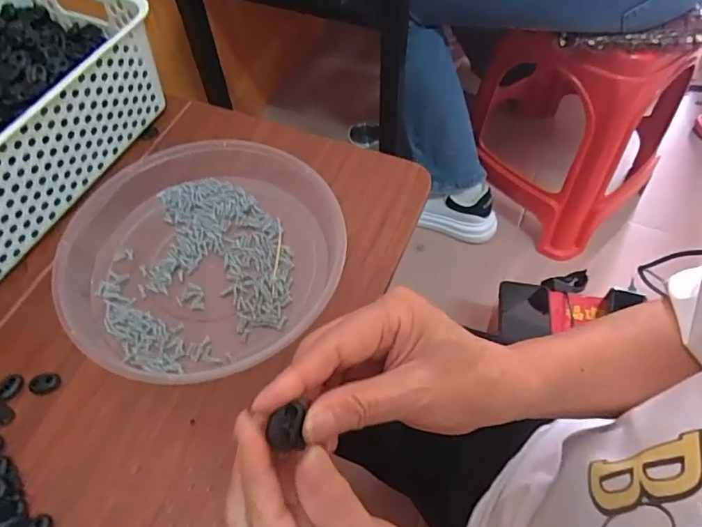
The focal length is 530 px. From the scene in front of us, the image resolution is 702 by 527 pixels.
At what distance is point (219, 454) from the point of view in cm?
38.6

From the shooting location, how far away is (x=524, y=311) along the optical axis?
82.7 centimetres

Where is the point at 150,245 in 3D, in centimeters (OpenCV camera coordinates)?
(-18.4, -1.6, 48.7)

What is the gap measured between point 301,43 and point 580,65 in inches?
35.38

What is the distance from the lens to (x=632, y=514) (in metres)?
0.245

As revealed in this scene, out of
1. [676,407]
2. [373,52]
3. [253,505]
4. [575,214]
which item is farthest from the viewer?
[373,52]

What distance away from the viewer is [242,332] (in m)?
0.434

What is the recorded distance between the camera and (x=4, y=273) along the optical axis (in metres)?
0.467

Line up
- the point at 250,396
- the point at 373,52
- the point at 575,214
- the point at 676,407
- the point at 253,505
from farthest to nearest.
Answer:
the point at 373,52
the point at 575,214
the point at 250,396
the point at 676,407
the point at 253,505

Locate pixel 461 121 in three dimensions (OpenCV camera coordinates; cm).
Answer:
(20.9, -26.9, 101.0)

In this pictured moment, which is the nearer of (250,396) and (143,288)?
(250,396)

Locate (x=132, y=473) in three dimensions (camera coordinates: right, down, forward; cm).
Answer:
(-15.7, 15.1, 38.2)

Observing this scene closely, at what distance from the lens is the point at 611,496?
260mm

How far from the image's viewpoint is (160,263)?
0.469m

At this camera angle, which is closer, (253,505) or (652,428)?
(253,505)

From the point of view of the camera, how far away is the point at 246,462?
0.223 metres

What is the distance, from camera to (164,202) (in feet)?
1.670

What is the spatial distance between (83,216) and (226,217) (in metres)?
0.124

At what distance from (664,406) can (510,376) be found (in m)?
0.081

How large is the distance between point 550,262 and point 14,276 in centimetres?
94.5

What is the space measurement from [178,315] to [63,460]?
0.132 metres

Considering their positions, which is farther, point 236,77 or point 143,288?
point 236,77

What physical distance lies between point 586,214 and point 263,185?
2.435 ft
